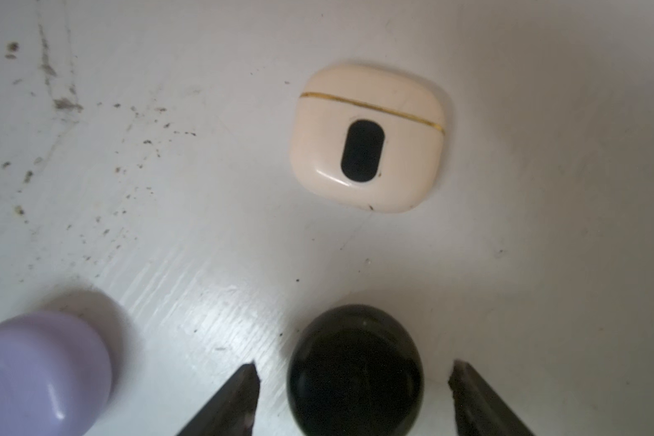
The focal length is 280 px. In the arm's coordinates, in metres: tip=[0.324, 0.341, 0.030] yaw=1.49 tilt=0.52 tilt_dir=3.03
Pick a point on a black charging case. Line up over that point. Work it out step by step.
Black charging case: at (356, 410)
Going straight down, the gripper lands at: (351, 375)
Gap right in the image ≈ 0.002 m
Gap up in the image ≈ -0.011 m
Image right, in the arm's axes = (cos(yaw), sin(yaw)) = (cos(1.49), sin(1.49)) = (0.081, 0.997)
Image up, in the arm's axes = (-sin(yaw), cos(yaw)) = (-0.997, 0.081)
Move = gap right · image right + gap up · image up = 0.002 · (0.081, 0.997) + (-0.011) · (-0.997, 0.081) = (0.011, 0.001) m
Goal = tip + move = (0.324, 0.341) + (0.011, 0.001) = (0.335, 0.342) m
Length of the move = √(0.011² + 0.001²) = 0.011 m
Already lined up (within 0.02 m)? 0.011 < 0.02, so yes
